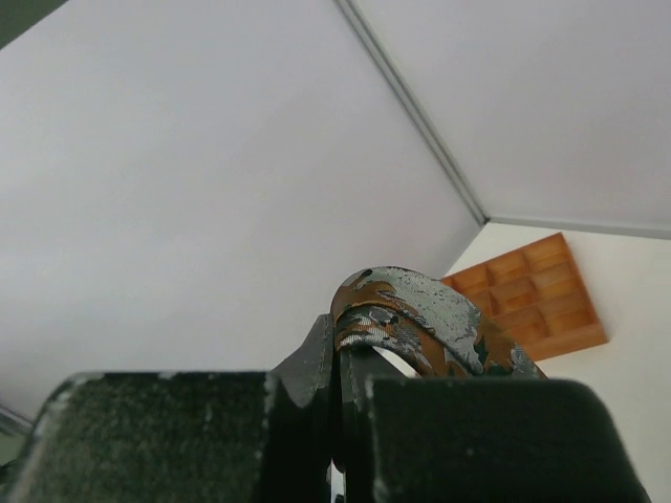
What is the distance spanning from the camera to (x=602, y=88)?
617 mm

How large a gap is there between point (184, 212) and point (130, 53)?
0.939 ft

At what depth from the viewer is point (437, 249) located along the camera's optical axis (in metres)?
1.08

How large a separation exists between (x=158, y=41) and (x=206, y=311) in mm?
510

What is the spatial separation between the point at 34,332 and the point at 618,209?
3.625 feet

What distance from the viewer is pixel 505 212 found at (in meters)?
1.04

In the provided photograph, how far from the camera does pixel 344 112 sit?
34.79 inches

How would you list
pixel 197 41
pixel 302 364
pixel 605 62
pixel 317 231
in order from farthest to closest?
pixel 317 231
pixel 197 41
pixel 605 62
pixel 302 364

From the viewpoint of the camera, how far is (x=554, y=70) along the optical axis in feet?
2.12

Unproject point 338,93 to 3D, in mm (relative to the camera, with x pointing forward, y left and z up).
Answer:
(869, 12, 369)

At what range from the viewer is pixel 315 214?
895mm

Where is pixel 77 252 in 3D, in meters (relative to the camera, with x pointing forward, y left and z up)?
(0.694, 0.468, 0.021)

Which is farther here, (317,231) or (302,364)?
(317,231)

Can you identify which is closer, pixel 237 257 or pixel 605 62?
pixel 605 62

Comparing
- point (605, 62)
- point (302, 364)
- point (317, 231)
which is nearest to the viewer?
point (302, 364)

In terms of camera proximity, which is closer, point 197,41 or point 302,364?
point 302,364

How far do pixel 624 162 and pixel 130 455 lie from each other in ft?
2.80

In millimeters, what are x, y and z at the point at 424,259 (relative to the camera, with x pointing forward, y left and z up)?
(1066, -213, 10)

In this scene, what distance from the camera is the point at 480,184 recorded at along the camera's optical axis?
102.7 cm

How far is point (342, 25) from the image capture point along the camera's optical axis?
0.84 meters

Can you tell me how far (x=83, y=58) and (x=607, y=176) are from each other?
37.13 inches

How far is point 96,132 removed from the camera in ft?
2.21

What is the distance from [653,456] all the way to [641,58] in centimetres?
54.6
